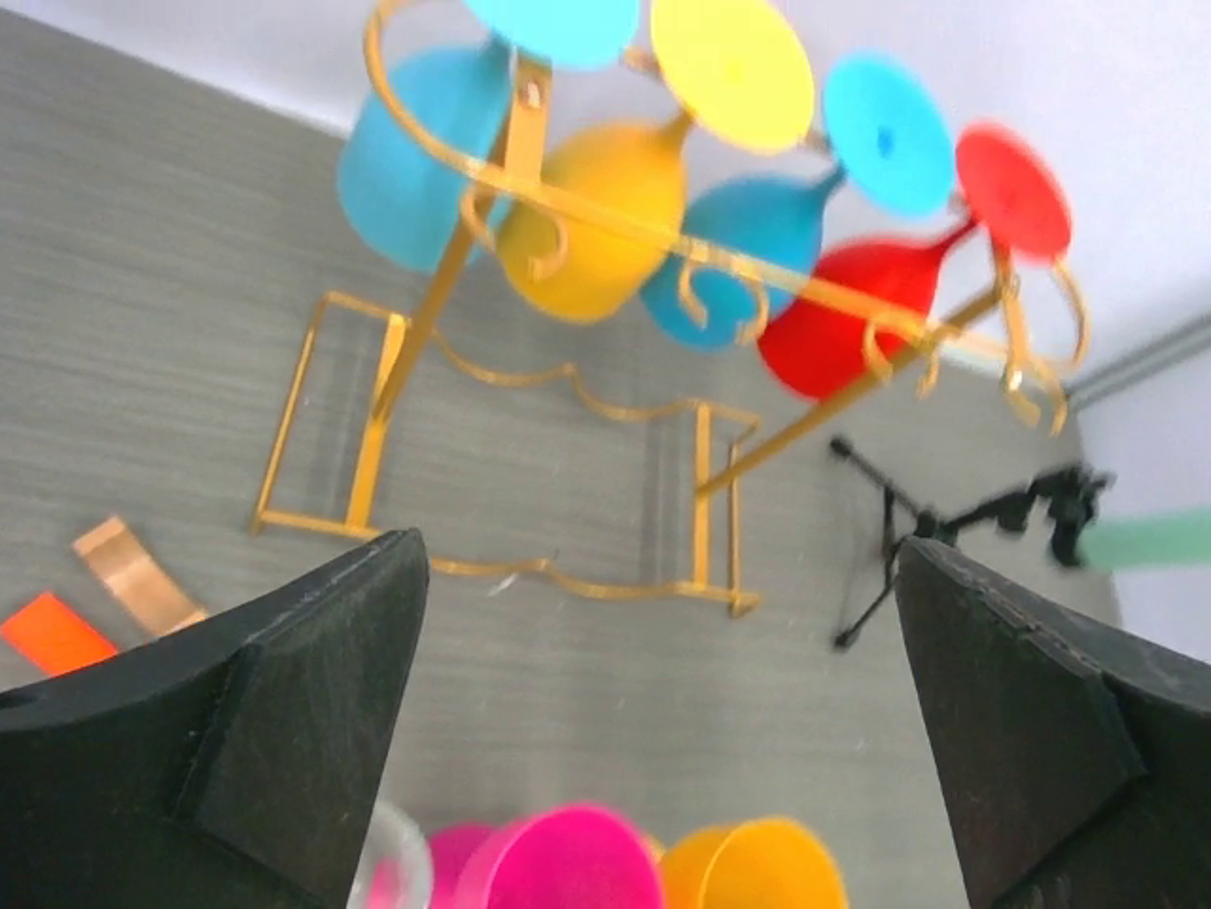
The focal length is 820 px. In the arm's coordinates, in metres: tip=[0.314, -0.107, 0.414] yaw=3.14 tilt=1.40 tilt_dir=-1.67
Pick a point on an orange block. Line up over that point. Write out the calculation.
Orange block: pixel (46, 629)
Spot straight below the gripper: (315, 789)
Gap right in the picture ~ -0.145 m
Gap up in the picture ~ 0.065 m
Picture right, in the arm's axes = (cos(yaw), sin(yaw)) = (cos(3.14), sin(3.14)) = (-1.000, 0.002)
Picture up, in the arm's axes = (-sin(yaw), cos(yaw)) = (-0.002, -1.000)
Move = gap right * picture right + gap up * picture up = -0.145 * (-1.000, 0.002) + 0.065 * (-0.002, -1.000) = (0.145, -0.065) m
Goal = tip + move = (0.314, -0.107) + (0.145, -0.065) = (0.459, -0.172) m
Distance to move = sqrt(0.145**2 + (-0.065)**2) = 0.159 m
Lined up before the move (within 0.02 m)? 0.159 >= 0.02, so no
